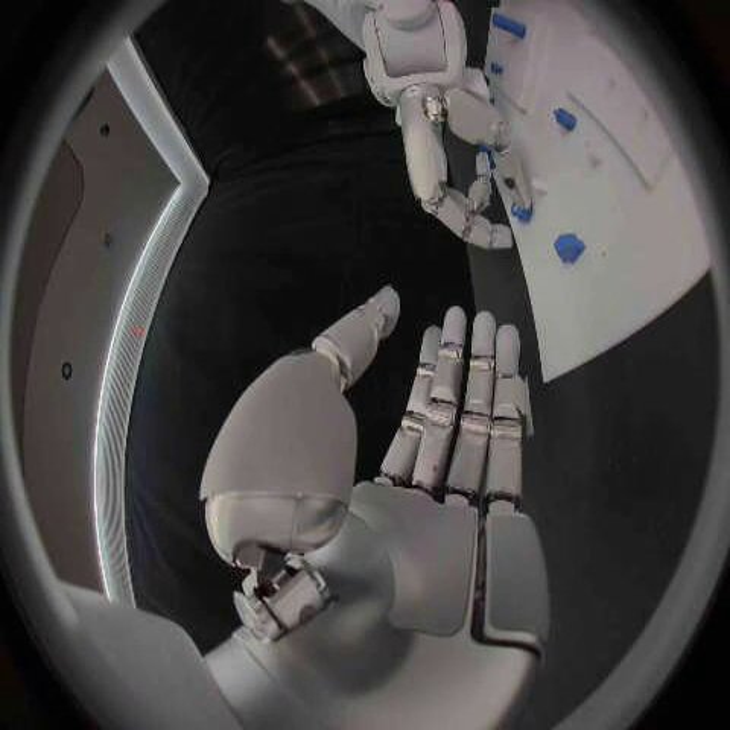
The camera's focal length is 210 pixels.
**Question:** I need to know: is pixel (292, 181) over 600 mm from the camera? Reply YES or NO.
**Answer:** YES

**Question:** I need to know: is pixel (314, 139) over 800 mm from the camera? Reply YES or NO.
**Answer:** YES

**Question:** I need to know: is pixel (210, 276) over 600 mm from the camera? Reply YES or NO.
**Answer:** YES

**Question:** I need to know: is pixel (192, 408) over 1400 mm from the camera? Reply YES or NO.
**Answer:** NO

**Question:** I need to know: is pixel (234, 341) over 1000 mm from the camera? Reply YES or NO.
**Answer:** NO

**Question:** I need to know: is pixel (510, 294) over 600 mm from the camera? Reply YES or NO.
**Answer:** NO

